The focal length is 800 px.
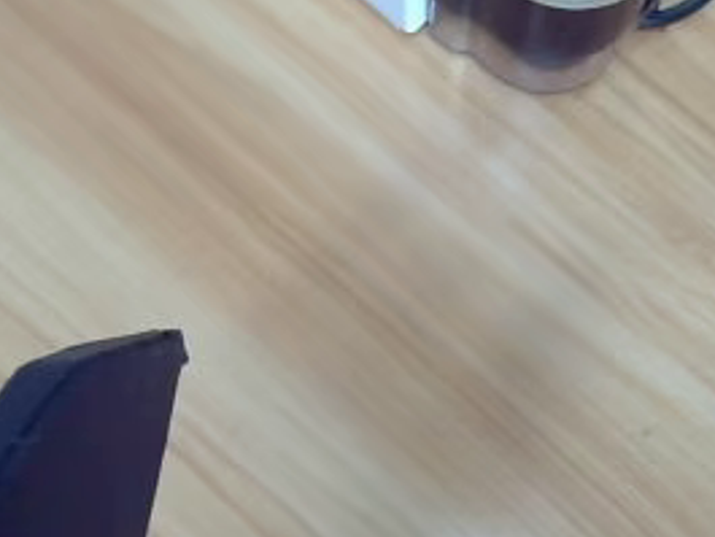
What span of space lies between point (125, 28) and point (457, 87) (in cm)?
13.2

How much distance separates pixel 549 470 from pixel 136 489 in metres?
0.207

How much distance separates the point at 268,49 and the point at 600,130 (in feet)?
0.444

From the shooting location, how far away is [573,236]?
0.309 metres

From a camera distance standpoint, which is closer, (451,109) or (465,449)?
(465,449)

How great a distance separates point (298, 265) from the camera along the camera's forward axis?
0.312 metres

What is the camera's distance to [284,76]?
334 mm

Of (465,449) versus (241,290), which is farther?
(241,290)

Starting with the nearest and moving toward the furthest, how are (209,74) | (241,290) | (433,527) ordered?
(433,527) < (241,290) < (209,74)

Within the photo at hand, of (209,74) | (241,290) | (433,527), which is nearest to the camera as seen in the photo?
(433,527)

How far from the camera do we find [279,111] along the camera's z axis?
33.0cm

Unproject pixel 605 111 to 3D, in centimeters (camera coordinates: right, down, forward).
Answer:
(9.9, -6.3, 32.2)

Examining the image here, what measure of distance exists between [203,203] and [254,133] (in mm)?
34

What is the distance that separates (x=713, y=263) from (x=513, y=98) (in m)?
0.103

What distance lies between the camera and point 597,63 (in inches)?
12.45

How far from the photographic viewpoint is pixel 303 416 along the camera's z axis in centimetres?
29.6

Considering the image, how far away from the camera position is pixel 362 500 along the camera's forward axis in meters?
0.286

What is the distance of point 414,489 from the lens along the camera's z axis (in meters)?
0.286

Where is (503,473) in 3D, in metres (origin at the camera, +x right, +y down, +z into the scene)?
(0.053, 0.075, 0.285)

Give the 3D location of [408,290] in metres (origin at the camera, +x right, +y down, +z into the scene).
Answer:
(0.019, 0.008, 0.307)

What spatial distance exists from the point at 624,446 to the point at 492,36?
0.163 m

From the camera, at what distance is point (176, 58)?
0.338 m

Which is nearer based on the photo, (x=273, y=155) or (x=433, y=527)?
(x=433, y=527)
